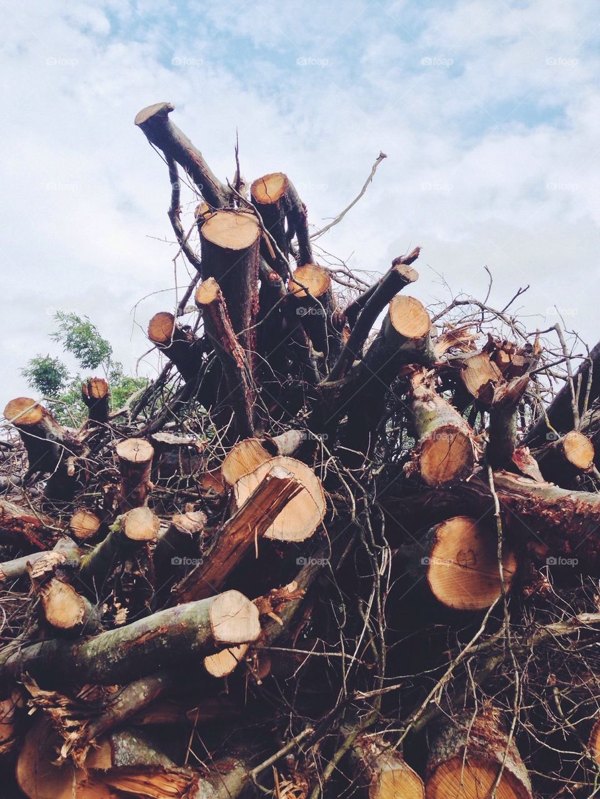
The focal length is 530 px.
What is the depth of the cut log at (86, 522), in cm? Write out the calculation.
Edge pixels: (85, 508), (85, 540)
True span ≈ 22.4 cm
Span in pixels = 540 - 508 = 32 px
Depth = focal length * true span / span in pixels = 530 * 22.4 / 32 = 371.0 cm
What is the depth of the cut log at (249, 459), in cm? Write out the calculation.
Edge pixels: (223, 479), (266, 448)
True span ≈ 30.8 cm
Span in pixels = sqrt((266 - 223)^2 + (479 - 448)^2) = 53 px
Depth = focal length * true span / span in pixels = 530 * 30.8 / 53 = 308.0 cm
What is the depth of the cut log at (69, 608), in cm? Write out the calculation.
Edge pixels: (40, 587), (93, 632)
True span ≈ 33.9 cm
Span in pixels = sqrt((93 - 40)^2 + (632 - 587)^2) = 70 px
Depth = focal length * true span / span in pixels = 530 * 33.9 / 70 = 256.7 cm
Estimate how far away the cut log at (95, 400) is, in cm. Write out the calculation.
Edge pixels: (93, 377), (100, 423)
True span ≈ 37.2 cm
Span in pixels = sqrt((100 - 93)^2 + (423 - 377)^2) = 47 px
Depth = focal length * true span / span in pixels = 530 * 37.2 / 47 = 419.5 cm
